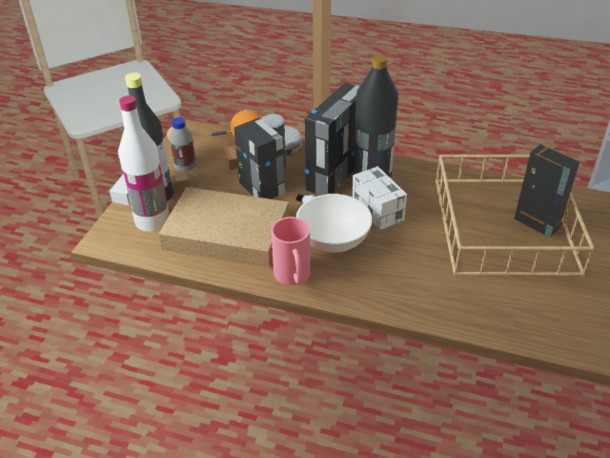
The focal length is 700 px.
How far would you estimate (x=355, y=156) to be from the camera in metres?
1.545

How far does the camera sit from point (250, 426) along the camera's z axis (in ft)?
6.996

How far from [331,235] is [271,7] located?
3205 mm

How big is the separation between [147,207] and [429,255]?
591 millimetres

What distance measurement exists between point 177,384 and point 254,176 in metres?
1.000

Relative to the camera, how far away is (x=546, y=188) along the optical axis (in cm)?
140.1

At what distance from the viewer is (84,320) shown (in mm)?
2462

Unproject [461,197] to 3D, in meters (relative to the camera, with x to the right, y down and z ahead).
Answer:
(0.352, -0.069, 1.560)

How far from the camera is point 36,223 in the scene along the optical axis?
2853mm

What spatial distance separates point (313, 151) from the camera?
1.502 meters

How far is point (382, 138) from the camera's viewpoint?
1483 millimetres

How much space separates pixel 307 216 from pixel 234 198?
161 millimetres

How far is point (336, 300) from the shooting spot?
1.336 m

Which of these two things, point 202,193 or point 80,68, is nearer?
point 202,193

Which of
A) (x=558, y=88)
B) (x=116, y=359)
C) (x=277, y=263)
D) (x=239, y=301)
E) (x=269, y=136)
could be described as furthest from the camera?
(x=558, y=88)

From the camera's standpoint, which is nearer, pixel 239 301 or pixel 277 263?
pixel 277 263

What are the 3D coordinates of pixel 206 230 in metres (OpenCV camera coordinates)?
(-0.201, 0.003, 1.420)
